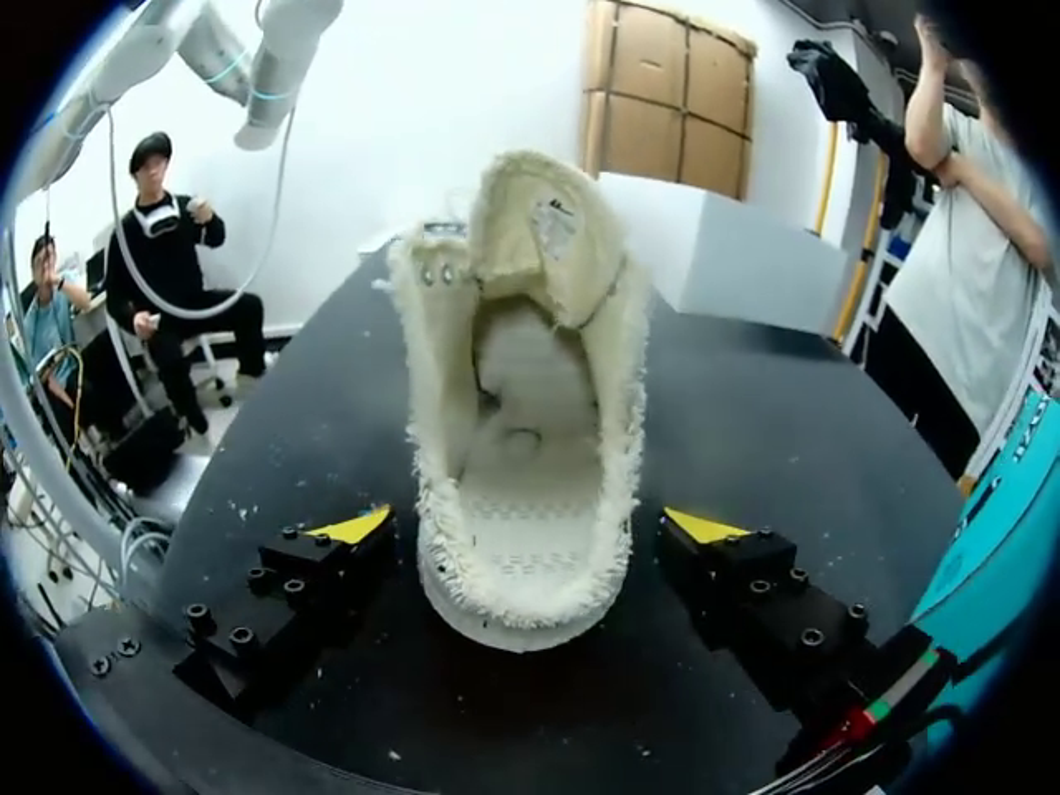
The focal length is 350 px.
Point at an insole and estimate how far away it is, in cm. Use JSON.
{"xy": [532, 479], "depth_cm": 14.9}
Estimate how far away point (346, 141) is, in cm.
106.5
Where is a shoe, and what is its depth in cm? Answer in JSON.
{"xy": [487, 298], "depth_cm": 19.8}
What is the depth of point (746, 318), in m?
0.375
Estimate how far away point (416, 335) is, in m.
0.117
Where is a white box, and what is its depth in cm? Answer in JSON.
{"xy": [719, 255], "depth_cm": 32.3}
